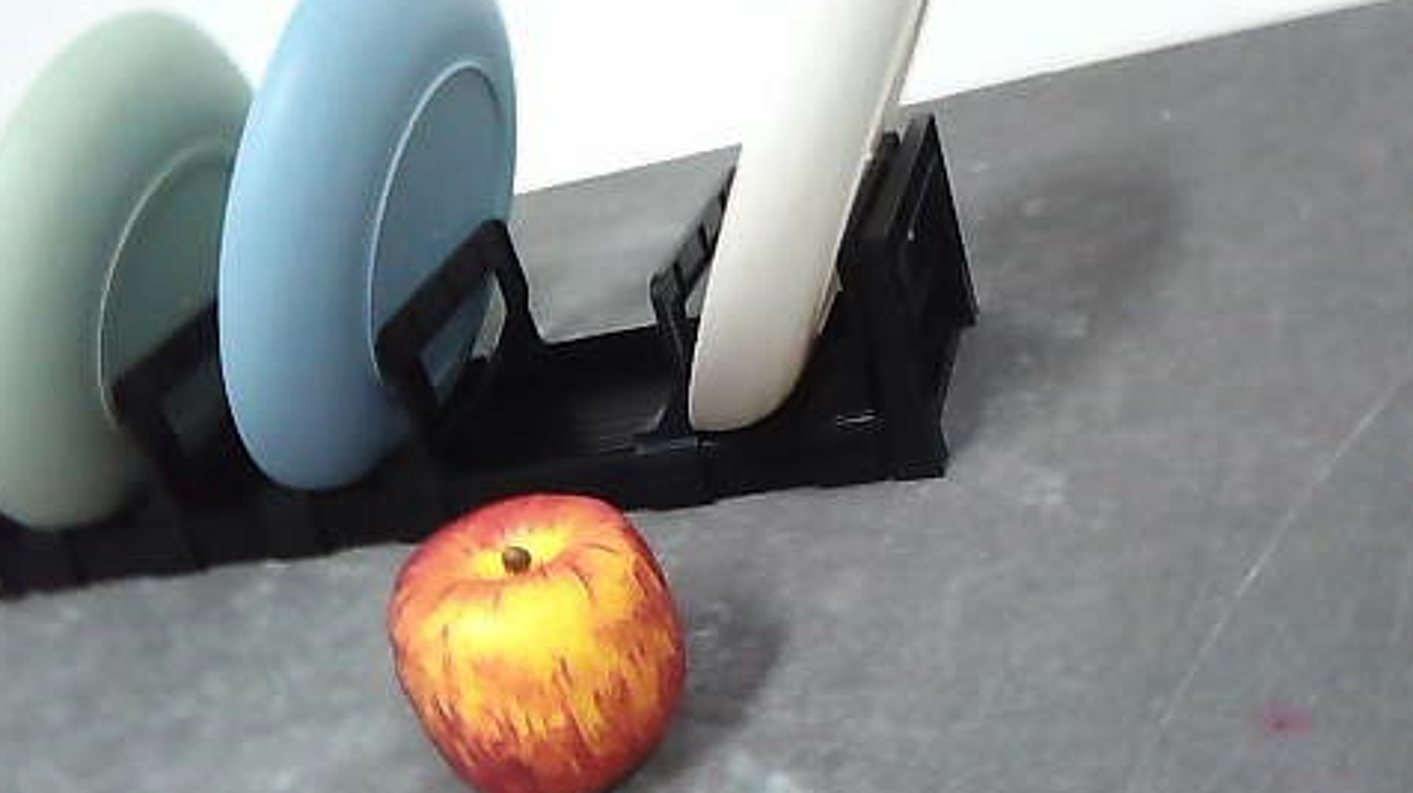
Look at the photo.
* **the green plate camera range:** 43.3 cm
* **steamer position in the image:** not in view
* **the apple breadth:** 6.7 cm
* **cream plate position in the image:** (817, 141)
